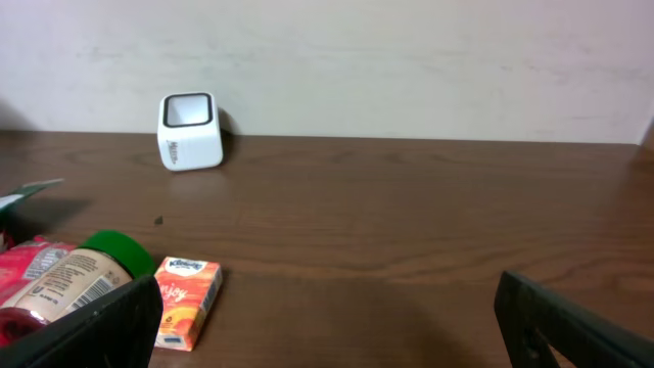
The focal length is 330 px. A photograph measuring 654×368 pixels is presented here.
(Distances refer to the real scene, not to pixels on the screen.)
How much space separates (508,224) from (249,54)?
1.487 feet

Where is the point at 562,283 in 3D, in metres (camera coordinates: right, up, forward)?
(0.226, -0.096, 0.311)

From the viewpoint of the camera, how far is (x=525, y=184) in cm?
46.7

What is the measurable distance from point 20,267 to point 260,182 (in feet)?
0.866

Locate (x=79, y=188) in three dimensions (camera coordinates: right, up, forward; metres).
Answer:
(-0.338, -0.008, 0.454)

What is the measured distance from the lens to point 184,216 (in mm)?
402

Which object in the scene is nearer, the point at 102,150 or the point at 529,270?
the point at 529,270

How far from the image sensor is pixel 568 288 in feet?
1.005

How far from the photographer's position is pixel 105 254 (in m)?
0.257

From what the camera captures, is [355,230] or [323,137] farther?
[323,137]

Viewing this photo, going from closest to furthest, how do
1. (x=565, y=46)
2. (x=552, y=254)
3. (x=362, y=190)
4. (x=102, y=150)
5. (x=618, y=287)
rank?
(x=618, y=287) → (x=552, y=254) → (x=362, y=190) → (x=565, y=46) → (x=102, y=150)

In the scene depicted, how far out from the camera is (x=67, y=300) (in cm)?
22.2

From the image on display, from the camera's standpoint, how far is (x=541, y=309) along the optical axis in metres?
0.076

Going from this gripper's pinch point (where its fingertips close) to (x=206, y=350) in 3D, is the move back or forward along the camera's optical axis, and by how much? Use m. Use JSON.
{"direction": "forward", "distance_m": 0.160}

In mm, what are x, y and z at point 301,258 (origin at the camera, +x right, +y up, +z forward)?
(-23, -78, 341)

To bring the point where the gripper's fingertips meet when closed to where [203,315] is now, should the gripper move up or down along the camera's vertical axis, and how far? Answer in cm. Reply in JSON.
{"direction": "down", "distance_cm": 7.3}

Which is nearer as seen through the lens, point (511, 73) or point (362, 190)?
point (362, 190)

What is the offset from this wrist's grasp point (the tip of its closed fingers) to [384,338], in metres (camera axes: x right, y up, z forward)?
(0.049, -0.090, 0.168)

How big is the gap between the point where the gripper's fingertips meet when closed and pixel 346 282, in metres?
0.227

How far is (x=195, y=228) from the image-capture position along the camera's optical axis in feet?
1.255

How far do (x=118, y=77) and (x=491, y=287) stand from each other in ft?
2.120

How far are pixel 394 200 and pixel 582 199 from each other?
0.822 ft

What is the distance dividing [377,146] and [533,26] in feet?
0.965

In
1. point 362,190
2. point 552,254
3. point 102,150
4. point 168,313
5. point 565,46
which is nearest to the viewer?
point 168,313

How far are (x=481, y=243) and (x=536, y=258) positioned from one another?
0.175 feet

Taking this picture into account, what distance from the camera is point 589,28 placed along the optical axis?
0.492 metres

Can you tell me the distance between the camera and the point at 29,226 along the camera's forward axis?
383 mm
